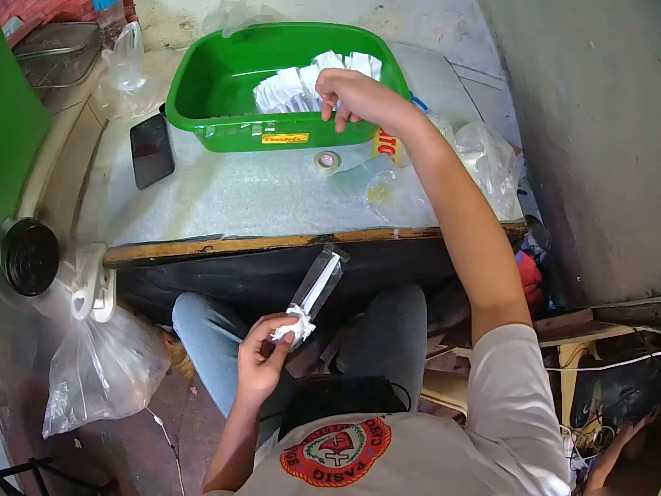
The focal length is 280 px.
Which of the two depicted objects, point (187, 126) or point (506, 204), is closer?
point (187, 126)

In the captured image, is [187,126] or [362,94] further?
[187,126]

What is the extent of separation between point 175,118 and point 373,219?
34.8 centimetres

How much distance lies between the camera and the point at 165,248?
391 millimetres

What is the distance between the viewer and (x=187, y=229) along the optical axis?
403mm

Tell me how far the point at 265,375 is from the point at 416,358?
1.271 feet

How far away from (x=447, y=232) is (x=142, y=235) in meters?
0.454

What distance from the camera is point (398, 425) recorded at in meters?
0.286

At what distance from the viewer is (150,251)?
1.242ft

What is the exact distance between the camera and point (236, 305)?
58.6 cm

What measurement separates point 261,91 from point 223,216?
250mm

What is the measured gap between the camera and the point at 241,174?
0.445 metres

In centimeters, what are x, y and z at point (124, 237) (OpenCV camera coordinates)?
(-35.3, -2.2, 38.2)

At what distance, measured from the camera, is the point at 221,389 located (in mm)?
465

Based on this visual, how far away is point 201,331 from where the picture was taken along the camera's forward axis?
480 millimetres

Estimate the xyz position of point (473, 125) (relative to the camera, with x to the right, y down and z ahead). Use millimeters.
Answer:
(269, -236, 445)

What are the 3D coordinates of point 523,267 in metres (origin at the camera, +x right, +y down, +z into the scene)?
(0.838, 0.074, 1.002)

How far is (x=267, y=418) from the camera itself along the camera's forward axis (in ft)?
1.488

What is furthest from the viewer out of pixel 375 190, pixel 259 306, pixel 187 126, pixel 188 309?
pixel 259 306

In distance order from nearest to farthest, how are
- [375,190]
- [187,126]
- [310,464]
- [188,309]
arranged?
[310,464] → [187,126] → [375,190] → [188,309]

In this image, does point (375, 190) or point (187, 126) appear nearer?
point (187, 126)

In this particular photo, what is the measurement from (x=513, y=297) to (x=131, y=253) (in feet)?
1.777

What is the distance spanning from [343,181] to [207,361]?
41.8 cm
